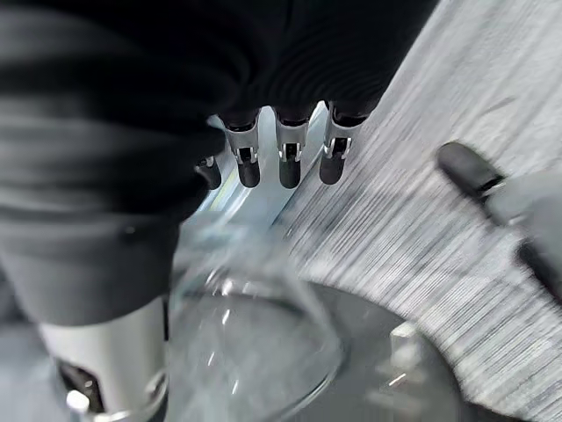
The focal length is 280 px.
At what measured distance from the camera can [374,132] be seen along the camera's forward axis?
64.5cm

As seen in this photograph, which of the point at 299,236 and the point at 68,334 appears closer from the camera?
the point at 68,334

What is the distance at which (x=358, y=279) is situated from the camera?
25.36 inches

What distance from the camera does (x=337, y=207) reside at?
671mm

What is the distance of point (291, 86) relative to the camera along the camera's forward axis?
3.00 inches

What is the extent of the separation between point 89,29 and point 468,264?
2.324 feet

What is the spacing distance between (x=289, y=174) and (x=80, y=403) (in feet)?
0.593

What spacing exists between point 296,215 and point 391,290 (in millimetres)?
277

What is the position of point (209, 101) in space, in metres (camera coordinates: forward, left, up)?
(0.059, 0.012, 0.026)

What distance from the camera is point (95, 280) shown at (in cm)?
5.2

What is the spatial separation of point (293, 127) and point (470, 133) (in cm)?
59.1

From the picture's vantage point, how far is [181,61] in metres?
0.048

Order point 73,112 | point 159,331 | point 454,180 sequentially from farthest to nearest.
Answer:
point 454,180
point 159,331
point 73,112

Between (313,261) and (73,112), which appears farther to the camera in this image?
(313,261)

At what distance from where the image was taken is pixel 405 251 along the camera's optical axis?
2.039 feet

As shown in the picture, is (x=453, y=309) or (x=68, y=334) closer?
(x=68, y=334)

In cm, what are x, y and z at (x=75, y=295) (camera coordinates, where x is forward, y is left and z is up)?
(5.1, 3.6, -1.3)

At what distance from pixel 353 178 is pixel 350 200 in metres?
0.055

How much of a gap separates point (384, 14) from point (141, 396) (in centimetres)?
10.7

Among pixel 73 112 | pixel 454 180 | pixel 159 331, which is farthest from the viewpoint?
pixel 454 180

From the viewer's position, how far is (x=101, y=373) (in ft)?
0.198

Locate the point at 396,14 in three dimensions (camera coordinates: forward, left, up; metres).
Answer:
(0.065, -0.030, 0.049)

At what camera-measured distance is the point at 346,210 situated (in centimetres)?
66.4
